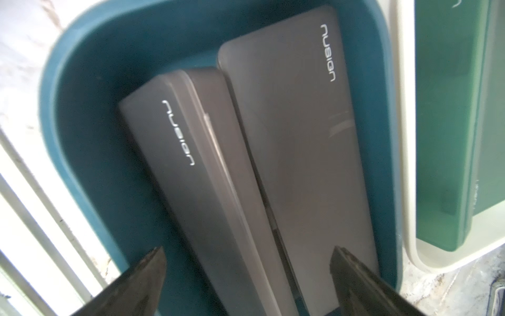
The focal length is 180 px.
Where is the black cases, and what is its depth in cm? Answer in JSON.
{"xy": [287, 150], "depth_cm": 10.4}
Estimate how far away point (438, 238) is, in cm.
14.3
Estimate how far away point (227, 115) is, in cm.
8.9
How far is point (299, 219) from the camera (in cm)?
11.6
